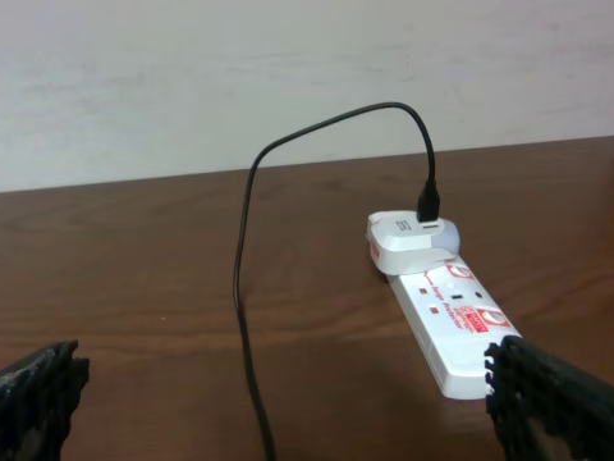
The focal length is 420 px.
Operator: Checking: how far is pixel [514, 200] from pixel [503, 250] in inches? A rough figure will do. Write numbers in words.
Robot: Four inches.
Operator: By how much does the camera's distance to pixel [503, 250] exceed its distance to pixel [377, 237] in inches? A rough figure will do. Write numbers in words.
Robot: Two inches.
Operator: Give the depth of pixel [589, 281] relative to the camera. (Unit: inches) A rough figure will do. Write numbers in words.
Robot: Fourteen inches.
